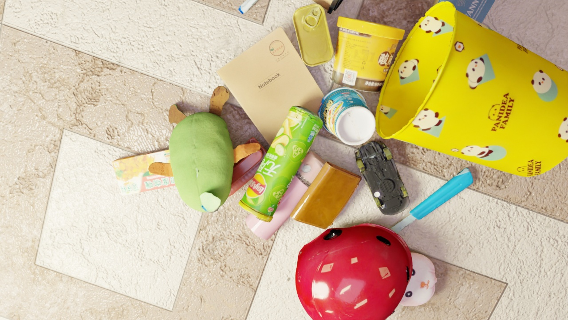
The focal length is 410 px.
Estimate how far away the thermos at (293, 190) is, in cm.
82.8
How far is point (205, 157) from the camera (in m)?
0.730
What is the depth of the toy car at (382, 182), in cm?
81.6
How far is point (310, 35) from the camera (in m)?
0.716
